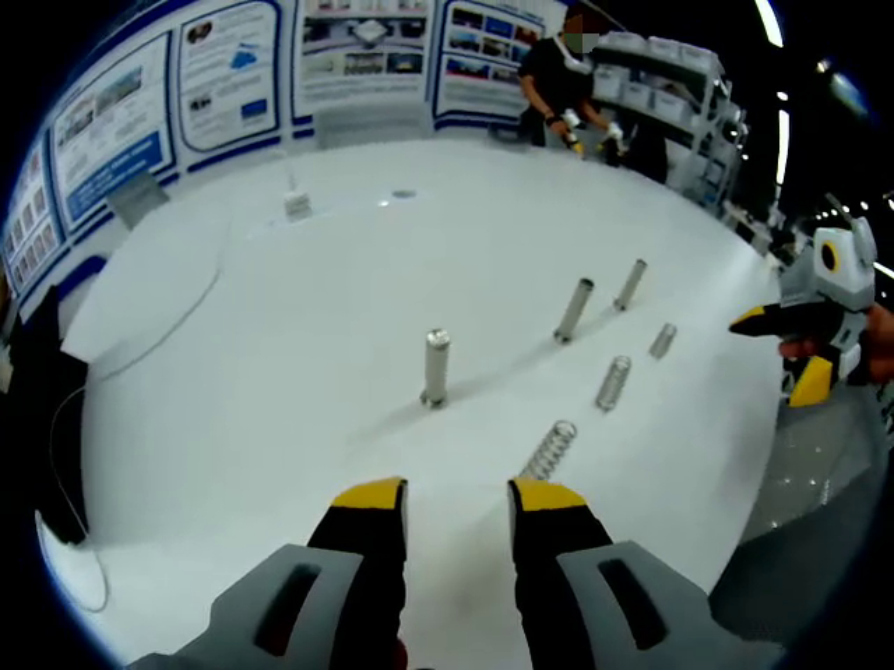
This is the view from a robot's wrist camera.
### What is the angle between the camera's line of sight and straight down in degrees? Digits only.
44

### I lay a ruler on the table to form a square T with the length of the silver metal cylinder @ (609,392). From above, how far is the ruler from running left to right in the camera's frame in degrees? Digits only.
36

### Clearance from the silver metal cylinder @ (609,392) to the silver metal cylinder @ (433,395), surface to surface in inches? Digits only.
4.2

